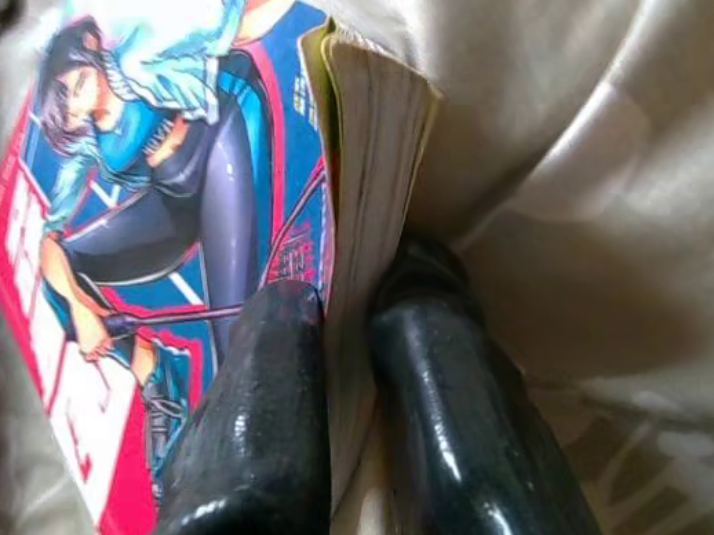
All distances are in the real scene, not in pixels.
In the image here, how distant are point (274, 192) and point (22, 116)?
171 millimetres

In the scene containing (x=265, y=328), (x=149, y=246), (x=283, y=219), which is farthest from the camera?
(x=149, y=246)

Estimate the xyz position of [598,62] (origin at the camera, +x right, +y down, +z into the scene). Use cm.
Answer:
(3.3, -2.8, 7.5)

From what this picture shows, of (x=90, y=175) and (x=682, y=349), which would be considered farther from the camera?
(x=90, y=175)

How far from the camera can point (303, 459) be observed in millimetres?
55

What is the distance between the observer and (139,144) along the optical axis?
0.481 ft

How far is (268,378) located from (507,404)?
2.8cm

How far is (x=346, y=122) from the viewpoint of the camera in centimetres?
8.1

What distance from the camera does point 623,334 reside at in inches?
3.31

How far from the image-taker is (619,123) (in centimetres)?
7.4

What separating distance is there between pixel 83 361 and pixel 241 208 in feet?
0.287

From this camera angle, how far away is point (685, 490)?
83 mm

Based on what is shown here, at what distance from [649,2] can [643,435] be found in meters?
0.062

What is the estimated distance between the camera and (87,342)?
16.3cm

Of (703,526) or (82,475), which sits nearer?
(703,526)

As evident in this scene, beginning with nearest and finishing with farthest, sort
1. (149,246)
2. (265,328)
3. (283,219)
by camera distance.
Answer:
1. (265,328)
2. (283,219)
3. (149,246)

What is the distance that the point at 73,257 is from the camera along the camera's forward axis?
6.77 inches

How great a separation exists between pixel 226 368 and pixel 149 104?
0.104m

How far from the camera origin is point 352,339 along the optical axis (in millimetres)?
82

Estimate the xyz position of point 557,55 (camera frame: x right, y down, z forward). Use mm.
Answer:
(28, -30, 77)

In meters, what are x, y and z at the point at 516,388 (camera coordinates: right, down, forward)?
(0.019, 0.015, 0.068)

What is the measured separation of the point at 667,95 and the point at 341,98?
1.71 inches
